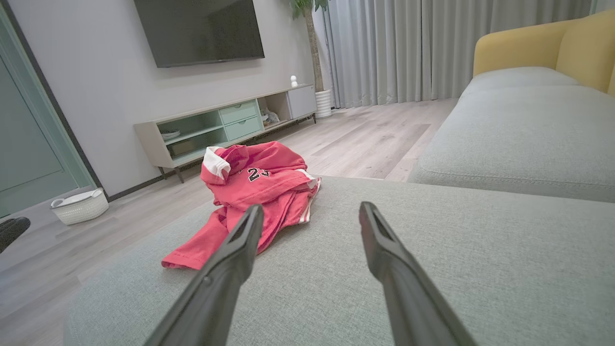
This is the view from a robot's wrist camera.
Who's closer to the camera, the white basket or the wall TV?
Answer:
Closer: the white basket
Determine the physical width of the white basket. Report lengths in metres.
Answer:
Just about 0.20 m.
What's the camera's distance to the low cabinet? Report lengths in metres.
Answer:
2.16 m from the camera.
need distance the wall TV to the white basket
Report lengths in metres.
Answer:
About 1.78 m apart.
